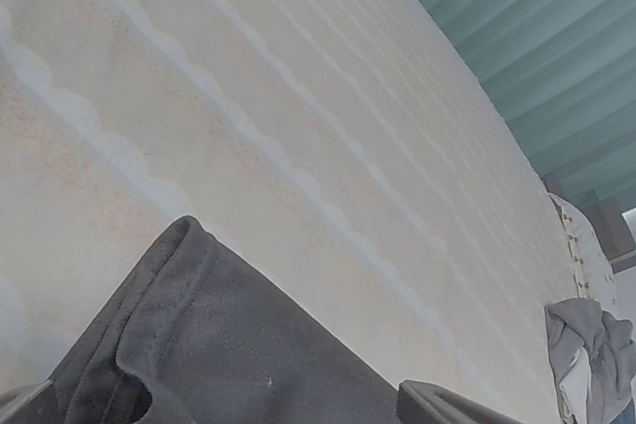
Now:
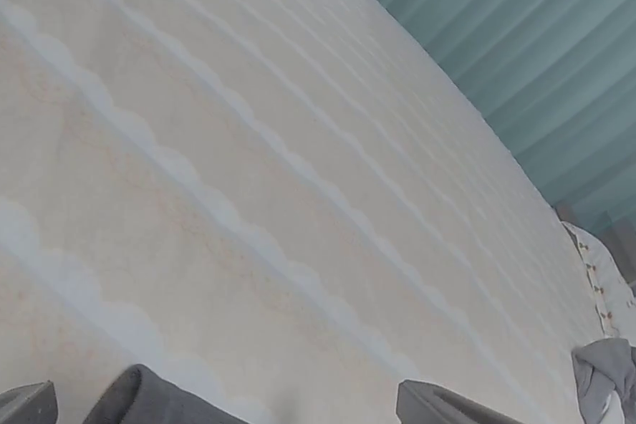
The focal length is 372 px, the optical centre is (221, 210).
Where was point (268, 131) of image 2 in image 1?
[279, 63]
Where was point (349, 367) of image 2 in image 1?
[343, 260]
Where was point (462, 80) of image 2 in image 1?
[461, 46]
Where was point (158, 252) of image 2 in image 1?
[192, 145]
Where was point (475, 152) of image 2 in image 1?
[466, 112]
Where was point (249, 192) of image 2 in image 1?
[263, 109]
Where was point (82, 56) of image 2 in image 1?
out of view
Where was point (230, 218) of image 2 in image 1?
[248, 128]
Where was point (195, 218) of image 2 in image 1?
[220, 123]
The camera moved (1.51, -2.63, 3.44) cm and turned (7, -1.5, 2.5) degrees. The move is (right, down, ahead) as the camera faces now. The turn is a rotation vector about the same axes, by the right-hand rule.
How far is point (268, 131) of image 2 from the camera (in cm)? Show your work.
Same point in image 1: (279, 63)
Lens distortion: too large to triangulate
Depth by eye: about 24.1 cm
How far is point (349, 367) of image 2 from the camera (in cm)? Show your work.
Same point in image 1: (343, 260)
Lens distortion: too large to triangulate
Depth by eye: about 17.4 cm
